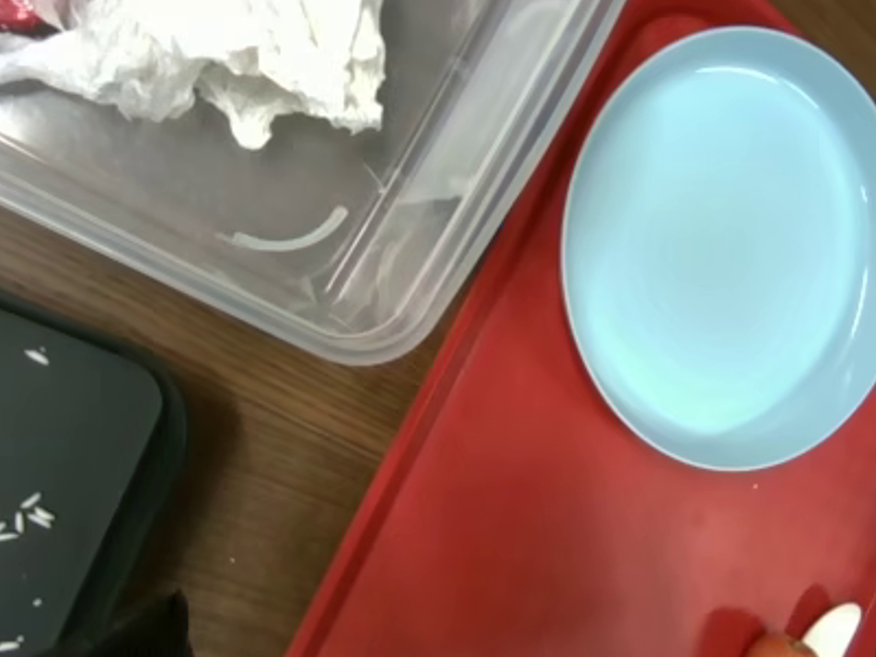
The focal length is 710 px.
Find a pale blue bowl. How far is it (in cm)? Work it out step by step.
Position in the image: (741, 213)
Edges: (738, 29), (738, 469)
Apparent span = 469 - 29 = 440 px
Real span ≈ 18.8 cm
Depth = focal length · real span / apparent span = 710 · 18.8 / 440 = 30.3 cm
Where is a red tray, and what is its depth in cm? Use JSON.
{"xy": [566, 572], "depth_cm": 30.7}
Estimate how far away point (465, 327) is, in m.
0.270
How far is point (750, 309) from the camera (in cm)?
32.5
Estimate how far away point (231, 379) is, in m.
0.246
